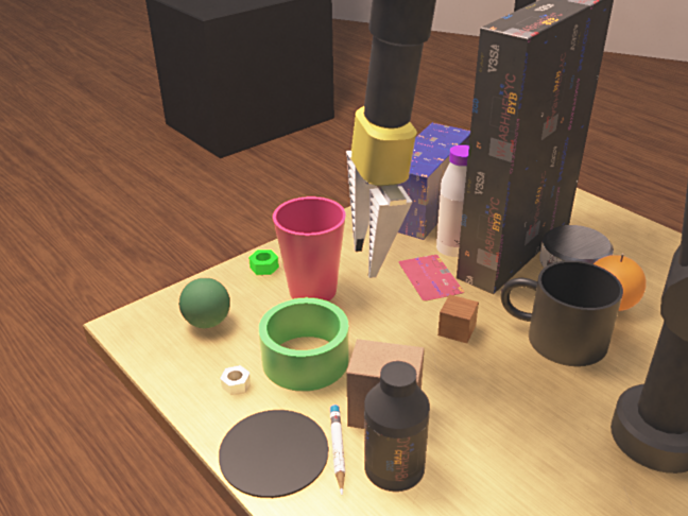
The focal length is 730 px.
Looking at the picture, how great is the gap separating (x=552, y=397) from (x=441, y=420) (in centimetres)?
11.9

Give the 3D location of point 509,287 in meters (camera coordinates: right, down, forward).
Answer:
(0.178, 0.032, 0.787)

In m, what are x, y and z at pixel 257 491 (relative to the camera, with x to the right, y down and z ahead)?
(-0.075, 0.203, 0.636)

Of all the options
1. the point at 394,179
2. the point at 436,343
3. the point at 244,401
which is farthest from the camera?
the point at 436,343

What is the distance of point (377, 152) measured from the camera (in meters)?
0.63

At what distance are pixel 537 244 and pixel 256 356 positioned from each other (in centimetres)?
38.8

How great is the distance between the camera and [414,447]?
2.002 feet

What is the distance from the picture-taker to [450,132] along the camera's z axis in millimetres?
1020

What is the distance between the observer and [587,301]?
31.84 inches

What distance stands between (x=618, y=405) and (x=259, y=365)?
359 mm

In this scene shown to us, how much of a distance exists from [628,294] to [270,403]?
409 millimetres

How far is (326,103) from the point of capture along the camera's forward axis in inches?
107.25

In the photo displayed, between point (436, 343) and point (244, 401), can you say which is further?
point (436, 343)

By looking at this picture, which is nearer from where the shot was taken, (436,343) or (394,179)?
(394,179)

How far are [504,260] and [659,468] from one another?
29.6cm

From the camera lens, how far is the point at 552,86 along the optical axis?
2.557 ft

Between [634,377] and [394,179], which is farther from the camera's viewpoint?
[634,377]

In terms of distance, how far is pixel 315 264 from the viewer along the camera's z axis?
0.81 meters

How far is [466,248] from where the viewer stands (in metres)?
0.86

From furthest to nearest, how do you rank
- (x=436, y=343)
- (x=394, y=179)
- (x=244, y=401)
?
(x=436, y=343) > (x=244, y=401) > (x=394, y=179)

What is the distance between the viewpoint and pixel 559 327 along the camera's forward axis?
2.445 ft

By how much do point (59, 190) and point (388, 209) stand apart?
1.95 meters

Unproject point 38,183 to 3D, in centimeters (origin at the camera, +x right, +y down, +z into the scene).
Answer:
(-98.9, -24.3, 239.0)
